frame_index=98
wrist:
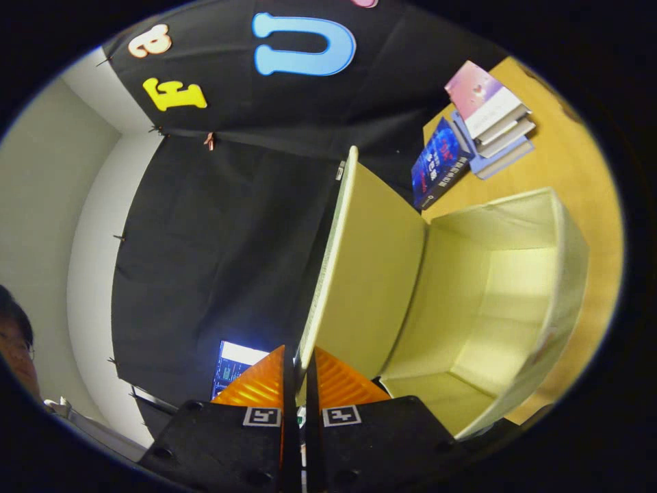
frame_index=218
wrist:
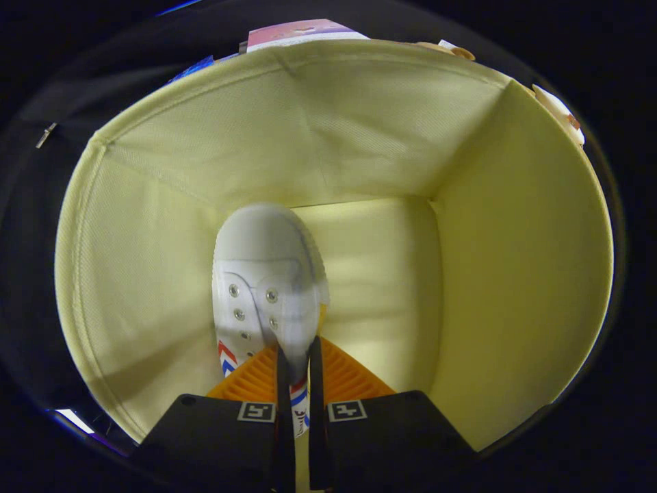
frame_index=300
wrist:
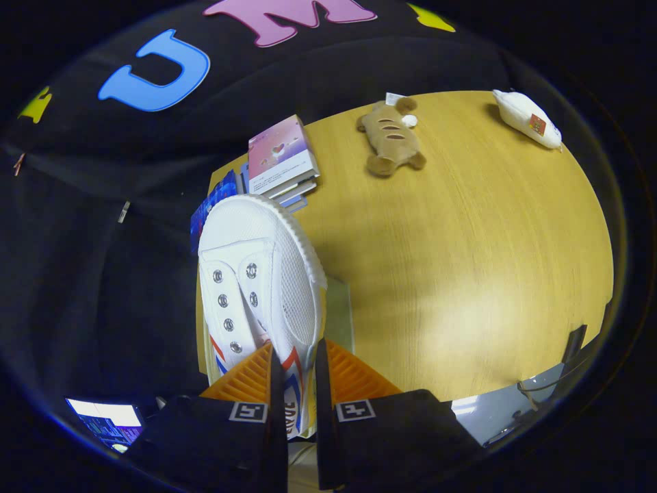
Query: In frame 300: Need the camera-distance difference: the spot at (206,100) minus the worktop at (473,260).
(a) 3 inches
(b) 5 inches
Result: b
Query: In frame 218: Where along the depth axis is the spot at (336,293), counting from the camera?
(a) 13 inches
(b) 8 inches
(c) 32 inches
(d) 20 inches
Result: b
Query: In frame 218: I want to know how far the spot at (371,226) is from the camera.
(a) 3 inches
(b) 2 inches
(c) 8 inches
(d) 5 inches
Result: c
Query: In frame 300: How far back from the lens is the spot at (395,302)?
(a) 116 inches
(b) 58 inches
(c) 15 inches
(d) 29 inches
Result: c
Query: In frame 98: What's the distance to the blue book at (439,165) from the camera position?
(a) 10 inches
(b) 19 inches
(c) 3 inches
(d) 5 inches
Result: b
